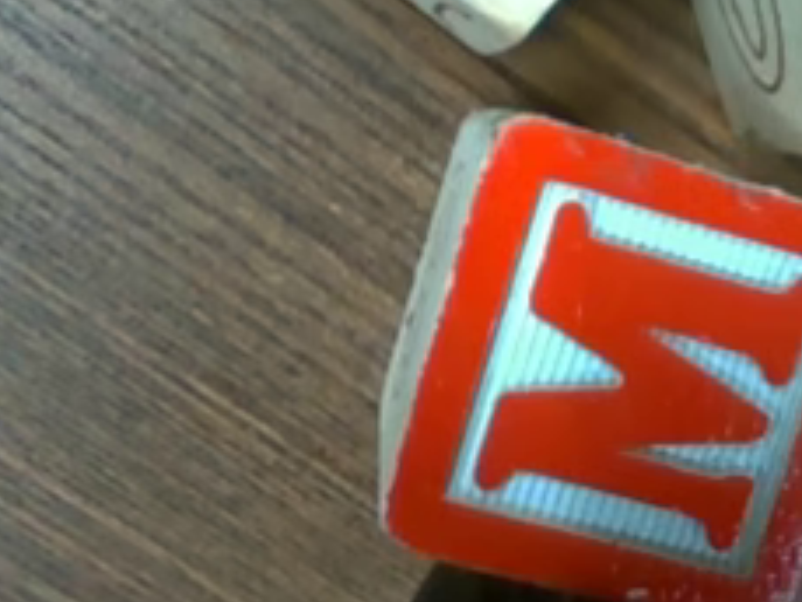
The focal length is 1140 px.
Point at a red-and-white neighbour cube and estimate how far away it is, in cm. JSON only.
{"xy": [649, 302], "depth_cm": 7.6}
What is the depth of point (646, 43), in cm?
10.5
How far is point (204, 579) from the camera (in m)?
0.105
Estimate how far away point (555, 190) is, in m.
0.075
